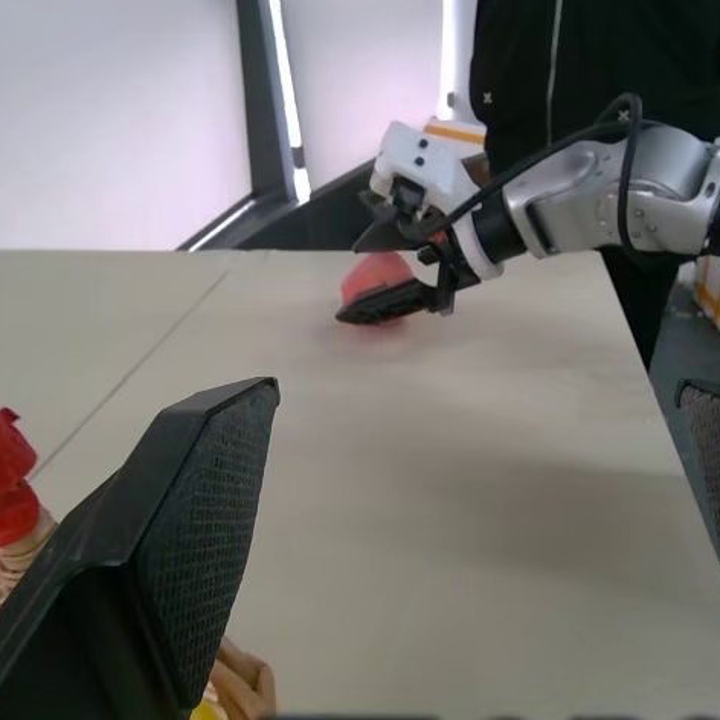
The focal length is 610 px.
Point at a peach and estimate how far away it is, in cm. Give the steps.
Location: (379, 272)
Edges: (341, 286), (406, 260)
Apparent size = √((406 − 341)² + (286 − 260)²) = 70 px
True size ≈ 5.7 cm
Depth = focal length × true size / apparent size = 610 × 5.7 / 70 = 49.7 cm
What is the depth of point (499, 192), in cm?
38.6
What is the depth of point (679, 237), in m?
0.334
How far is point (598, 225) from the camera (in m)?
0.355
